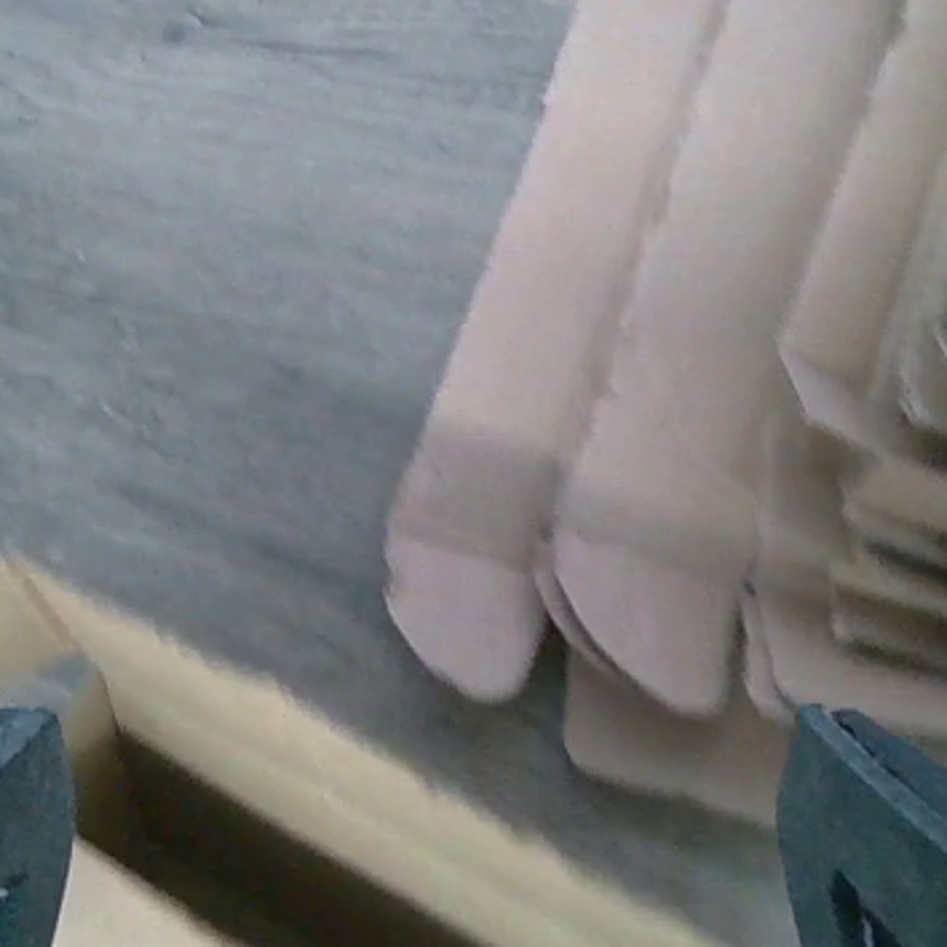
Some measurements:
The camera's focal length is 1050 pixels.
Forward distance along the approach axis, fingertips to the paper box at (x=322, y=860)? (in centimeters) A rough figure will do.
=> Around 12 cm
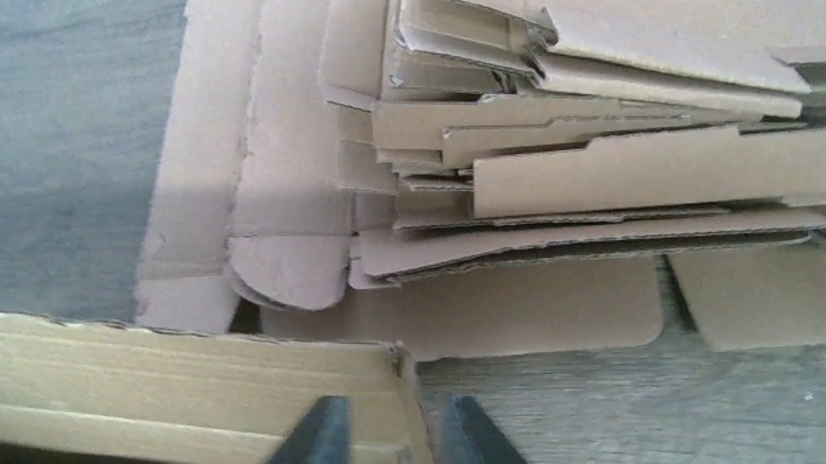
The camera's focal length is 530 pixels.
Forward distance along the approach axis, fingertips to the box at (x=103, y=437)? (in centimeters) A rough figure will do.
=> Around 4 cm
